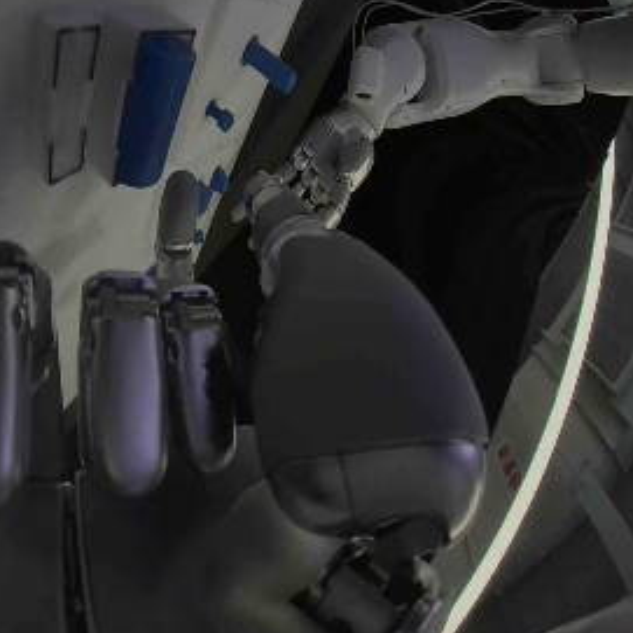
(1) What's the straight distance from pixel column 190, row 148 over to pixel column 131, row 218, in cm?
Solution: 6.3 cm
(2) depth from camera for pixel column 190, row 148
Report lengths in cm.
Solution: 21.2 cm
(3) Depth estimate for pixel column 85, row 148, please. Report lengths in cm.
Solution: 9.9 cm
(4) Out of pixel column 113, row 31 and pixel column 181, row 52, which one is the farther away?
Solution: pixel column 181, row 52
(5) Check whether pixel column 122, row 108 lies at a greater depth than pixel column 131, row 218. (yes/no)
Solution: no
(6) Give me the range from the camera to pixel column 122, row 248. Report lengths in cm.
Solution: 20.6 cm
